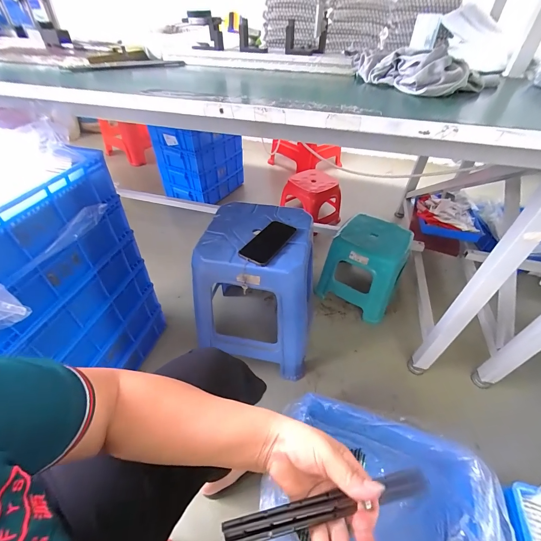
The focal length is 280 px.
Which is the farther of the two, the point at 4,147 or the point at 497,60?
the point at 497,60

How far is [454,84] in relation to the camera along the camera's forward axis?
43.9 cm

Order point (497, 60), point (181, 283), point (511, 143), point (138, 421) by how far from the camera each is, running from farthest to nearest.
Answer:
point (181, 283) → point (497, 60) → point (511, 143) → point (138, 421)

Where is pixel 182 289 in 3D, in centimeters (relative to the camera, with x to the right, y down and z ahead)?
(-34.8, 7.6, 110.5)

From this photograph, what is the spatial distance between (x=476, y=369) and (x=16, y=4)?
175.9cm

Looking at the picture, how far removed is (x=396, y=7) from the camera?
71.9 cm

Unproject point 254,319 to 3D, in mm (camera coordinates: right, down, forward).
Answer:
(-64, 193, 1100)

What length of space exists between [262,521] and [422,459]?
57.7 cm

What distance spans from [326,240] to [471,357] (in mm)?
782

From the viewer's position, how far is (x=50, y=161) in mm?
622

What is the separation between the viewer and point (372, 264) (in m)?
0.915

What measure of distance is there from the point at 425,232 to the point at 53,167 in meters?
1.262

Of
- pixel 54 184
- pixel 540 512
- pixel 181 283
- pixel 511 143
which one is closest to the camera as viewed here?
pixel 511 143

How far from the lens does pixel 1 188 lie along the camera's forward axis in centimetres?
66.2

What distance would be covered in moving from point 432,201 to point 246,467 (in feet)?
4.113

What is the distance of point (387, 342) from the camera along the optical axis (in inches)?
37.28

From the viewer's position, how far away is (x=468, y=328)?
0.899 metres

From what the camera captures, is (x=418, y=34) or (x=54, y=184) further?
(x=418, y=34)

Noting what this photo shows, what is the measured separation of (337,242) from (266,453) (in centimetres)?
76.4

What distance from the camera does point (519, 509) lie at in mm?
580

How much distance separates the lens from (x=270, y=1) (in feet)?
2.375

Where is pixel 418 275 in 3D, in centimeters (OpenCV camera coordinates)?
(56.9, 1.9, 106.9)
